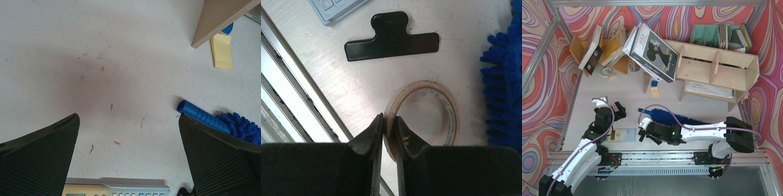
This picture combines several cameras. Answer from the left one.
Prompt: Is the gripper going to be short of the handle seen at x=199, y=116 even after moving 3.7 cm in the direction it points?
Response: Yes

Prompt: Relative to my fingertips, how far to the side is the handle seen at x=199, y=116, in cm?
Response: 11.9 right

